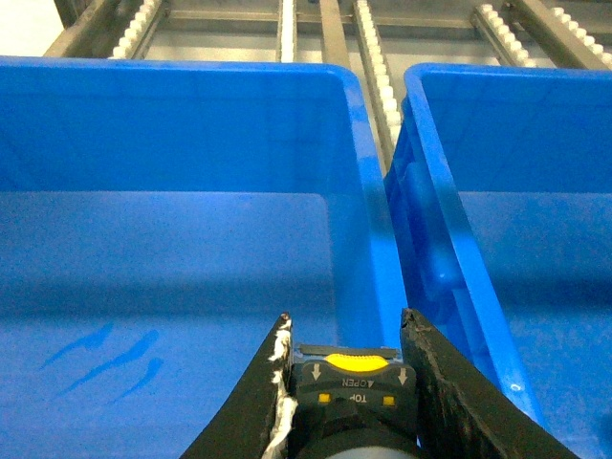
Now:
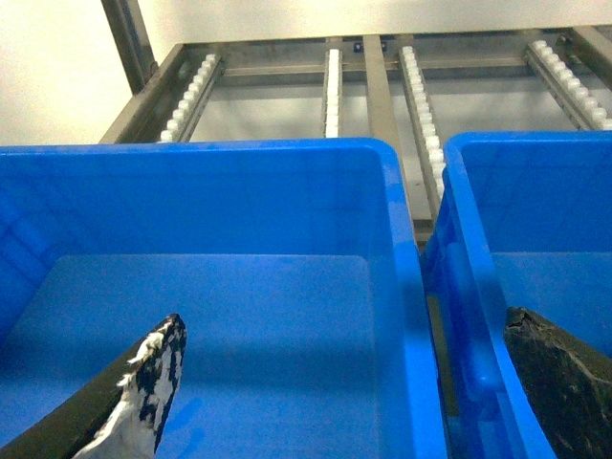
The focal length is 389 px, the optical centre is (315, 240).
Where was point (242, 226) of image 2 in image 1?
[198, 159]
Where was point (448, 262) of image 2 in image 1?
[407, 181]
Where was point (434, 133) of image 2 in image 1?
[389, 84]
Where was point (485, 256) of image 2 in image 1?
[445, 172]
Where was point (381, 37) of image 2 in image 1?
out of view
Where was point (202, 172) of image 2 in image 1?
[155, 94]
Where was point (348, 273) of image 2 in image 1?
[306, 209]
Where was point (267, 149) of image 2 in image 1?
[226, 70]
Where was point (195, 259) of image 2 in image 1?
[146, 196]
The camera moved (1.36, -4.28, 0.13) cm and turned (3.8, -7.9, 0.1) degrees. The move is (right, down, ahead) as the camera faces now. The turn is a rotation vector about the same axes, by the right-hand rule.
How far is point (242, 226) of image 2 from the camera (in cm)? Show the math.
Match in image 1: (198, 159)
Lens distortion: small
Corrected for the turn = (198, 159) rotated by (-3.8, 7.9, -0.1) degrees = (255, 188)
Disparity in y = 188 − 226 = -38 px
Pixels from centre = 188 − 240 = -52 px
Depth = (focal length × move down − pixels from centre × move ahead) ÷ disparity = (389 × (-4.28) − (-52) × 0.13) ÷ (-38) = (-1664.92 − (-6.76)) ÷ (-38) = -1658.16 ÷ (-38) = 43.6 cm
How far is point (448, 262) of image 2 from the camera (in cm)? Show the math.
Match in image 1: (407, 181)
Lens distortion: small
Corrected for the turn = (407, 181) rotated by (-3.8, 7.9, -0.1) degrees = (465, 205)
Disparity in y = 205 − 262 = -57 px
Pixels from centre = 205 − 240 = -35 px
Depth = (focal length × move down − pixels from centre × move ahead) ÷ disparity = (389 × (-4.28) − (-35) × 0.13) ÷ (-57) = (-1664.92 − (-4.55)) ÷ (-57) = -1660.37 ÷ (-57) = 29.1 cm
